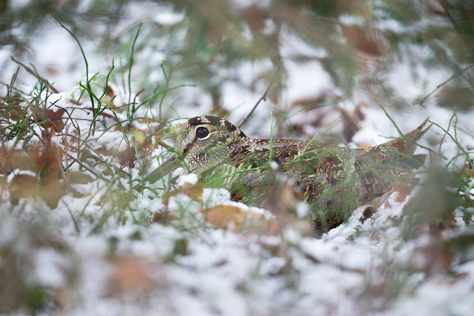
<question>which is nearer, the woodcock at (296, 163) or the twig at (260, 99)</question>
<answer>the woodcock</answer>
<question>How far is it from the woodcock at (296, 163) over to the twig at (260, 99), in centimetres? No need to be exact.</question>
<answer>13 centimeters</answer>
